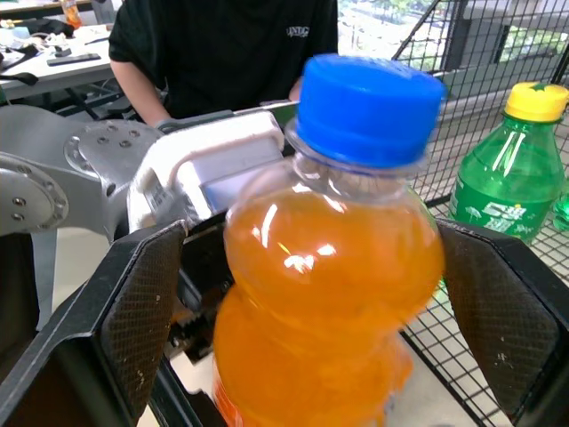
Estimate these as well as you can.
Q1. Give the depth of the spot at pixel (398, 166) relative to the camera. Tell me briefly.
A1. Its depth is about 72 mm.

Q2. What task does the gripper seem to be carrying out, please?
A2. The gripper seems to be grasping or about to grasp a bottle of orange liquid.

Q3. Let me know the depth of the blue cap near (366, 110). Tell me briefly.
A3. Estimated at 63 mm.

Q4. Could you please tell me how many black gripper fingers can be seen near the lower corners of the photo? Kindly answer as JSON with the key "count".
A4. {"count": 2}

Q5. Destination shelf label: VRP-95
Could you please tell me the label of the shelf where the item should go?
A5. The item should go to the shelf labelled VRP-95.

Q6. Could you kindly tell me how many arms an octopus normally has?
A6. An octopus normally has eight arms.

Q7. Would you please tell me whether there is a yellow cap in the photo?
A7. Yes, there is a yellow cap on the green bottle at the right.

